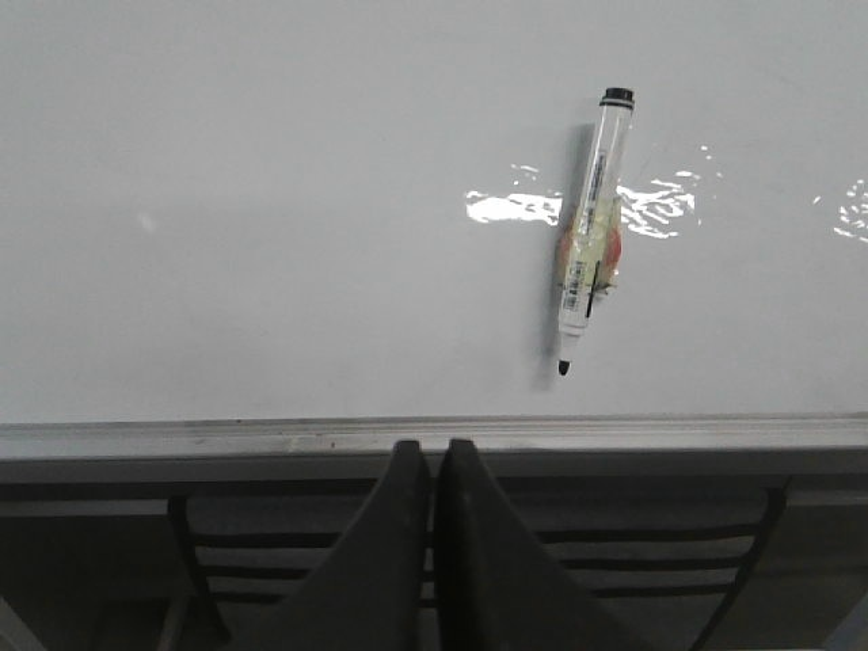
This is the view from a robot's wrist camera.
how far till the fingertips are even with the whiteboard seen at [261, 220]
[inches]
About 9.1 inches.
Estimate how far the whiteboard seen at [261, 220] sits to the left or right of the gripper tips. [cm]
8.3 centimetres to the left.
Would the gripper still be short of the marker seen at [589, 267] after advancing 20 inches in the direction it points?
Nope.
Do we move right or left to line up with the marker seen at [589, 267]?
Right.
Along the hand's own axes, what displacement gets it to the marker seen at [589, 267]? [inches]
3.0 inches to the right, then 0.9 inches down, then 7.8 inches forward.
